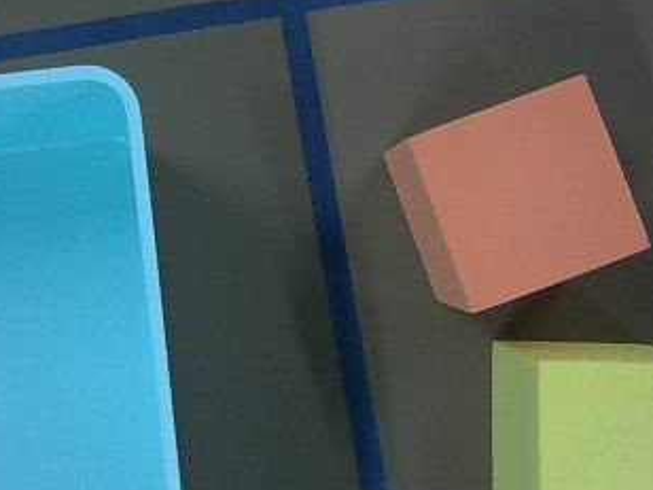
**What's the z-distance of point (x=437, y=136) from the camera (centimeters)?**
32.4 cm

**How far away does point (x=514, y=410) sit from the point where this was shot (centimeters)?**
35.6 cm

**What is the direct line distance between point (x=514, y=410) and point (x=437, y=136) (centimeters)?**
10.2 cm

